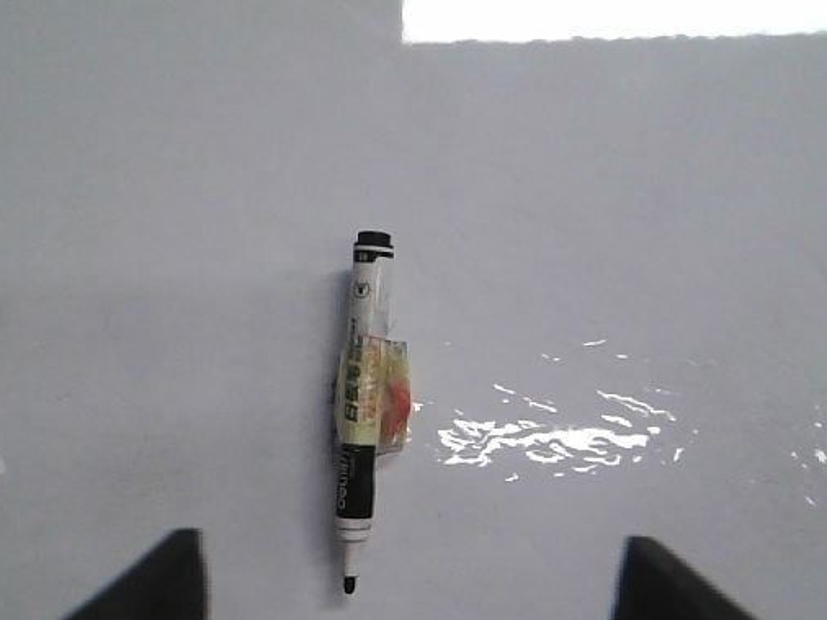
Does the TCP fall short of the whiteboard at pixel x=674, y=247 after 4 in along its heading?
yes
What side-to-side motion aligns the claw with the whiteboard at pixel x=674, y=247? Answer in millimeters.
right by 111 mm
